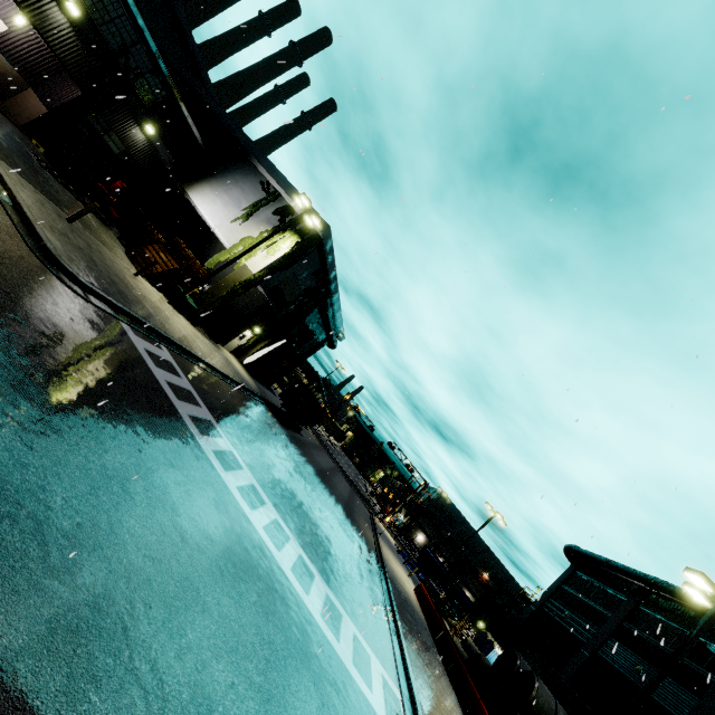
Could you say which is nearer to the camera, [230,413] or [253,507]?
[253,507]

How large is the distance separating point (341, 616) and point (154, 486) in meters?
7.85

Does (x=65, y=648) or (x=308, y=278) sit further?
(x=308, y=278)

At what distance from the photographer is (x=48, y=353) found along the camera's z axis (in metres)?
6.77

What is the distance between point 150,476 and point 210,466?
3171 millimetres

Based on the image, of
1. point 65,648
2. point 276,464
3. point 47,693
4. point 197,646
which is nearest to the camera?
point 47,693

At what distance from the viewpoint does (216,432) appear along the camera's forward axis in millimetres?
12641

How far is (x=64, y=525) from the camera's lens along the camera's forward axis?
14.7ft

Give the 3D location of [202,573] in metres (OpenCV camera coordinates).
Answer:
(-2.75, 3.84, 6.36)

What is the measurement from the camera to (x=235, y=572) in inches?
289

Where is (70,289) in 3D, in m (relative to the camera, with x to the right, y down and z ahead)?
(-7.84, -1.85, 9.78)

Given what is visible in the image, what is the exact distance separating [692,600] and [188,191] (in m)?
41.3

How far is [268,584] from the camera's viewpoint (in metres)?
8.30

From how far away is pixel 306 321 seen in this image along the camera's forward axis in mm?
35156

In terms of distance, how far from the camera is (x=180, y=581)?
5695mm

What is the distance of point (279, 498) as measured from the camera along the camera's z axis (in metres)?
14.1

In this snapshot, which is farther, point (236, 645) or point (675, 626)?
point (675, 626)

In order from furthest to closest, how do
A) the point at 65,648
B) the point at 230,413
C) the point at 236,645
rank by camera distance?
the point at 230,413 > the point at 236,645 > the point at 65,648

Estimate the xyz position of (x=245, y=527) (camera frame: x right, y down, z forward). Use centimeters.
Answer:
(-292, 443, 930)

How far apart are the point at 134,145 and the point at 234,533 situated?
23.7 meters

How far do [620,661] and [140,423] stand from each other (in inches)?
1270

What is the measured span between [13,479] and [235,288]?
1938cm

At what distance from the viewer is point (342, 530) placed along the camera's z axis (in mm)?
21734
